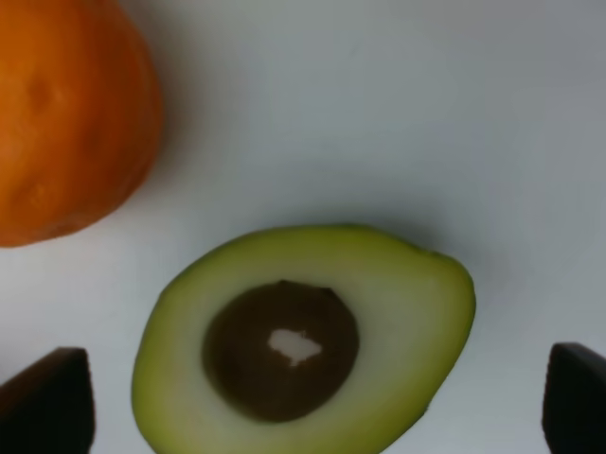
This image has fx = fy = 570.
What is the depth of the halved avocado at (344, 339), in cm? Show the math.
Actual size ≈ 8.4 cm
Edge pixels: (142, 339), (466, 339)
Size in pixels = 466 - 142 = 324 px
Distance from the camera = focal length × actual size / size in pixels = 570 × 8.4 / 324 = 14.8 cm
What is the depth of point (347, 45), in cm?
16.5
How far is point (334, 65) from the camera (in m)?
0.17
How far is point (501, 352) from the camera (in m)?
0.18
